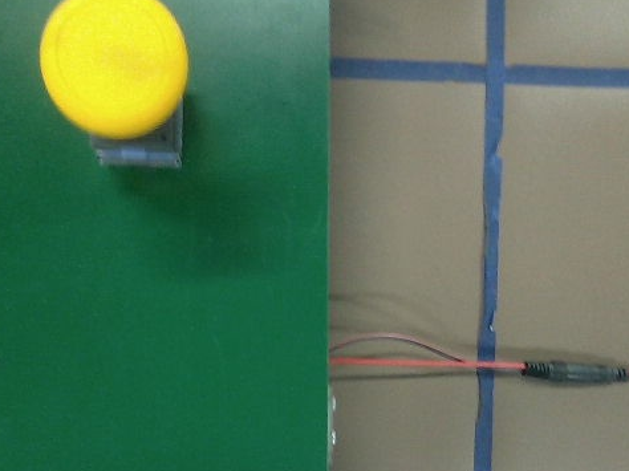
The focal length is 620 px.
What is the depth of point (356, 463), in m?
0.328
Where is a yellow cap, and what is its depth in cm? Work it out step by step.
Position in the image: (112, 45)
Edge pixels: (41, 65), (187, 65)
Apparent size = 187 - 41 = 146 px
Real size ≈ 3.7 cm
Distance = focal length × real size / apparent size = 620 × 3.7 / 146 = 15.7 cm
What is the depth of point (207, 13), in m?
0.229
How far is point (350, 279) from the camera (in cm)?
31.8
